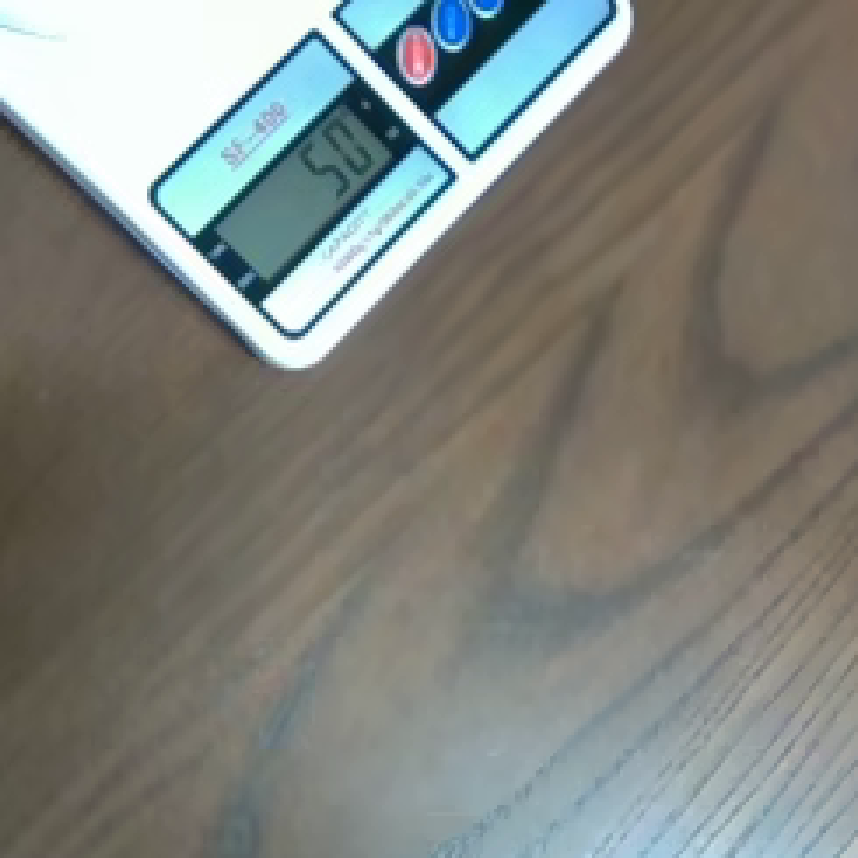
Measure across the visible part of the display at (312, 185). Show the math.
Physical size ≈ 4.9 cm
Opposite edges: (243, 255), (367, 131)
Apparent size = sqrt((367 - 243)^2 + (255 - 131)^2) = 175 px
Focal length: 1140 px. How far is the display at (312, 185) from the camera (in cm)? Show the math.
Distance from the camera = focal length * physical size / apparent size = 1140 * 4.9 / 175 = 31.9 cm
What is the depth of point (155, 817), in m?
0.30
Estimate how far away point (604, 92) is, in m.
0.34
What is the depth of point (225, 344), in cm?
31.6
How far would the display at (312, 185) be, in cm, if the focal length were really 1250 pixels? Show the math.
Distance from the camera = focal length * physical size / apparent size = 1250 * 4.9 / 175 = 35.0 cm
